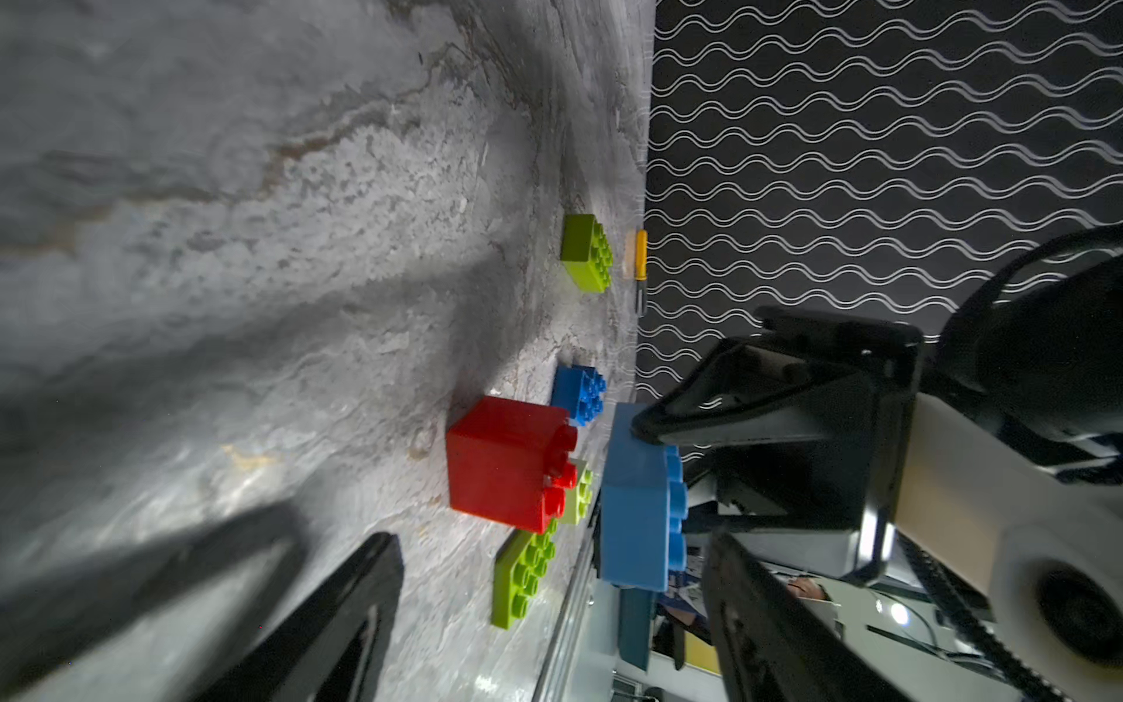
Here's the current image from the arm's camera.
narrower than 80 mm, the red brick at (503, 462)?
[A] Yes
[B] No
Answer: A
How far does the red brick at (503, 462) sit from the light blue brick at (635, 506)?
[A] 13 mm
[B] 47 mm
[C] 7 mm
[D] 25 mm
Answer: B
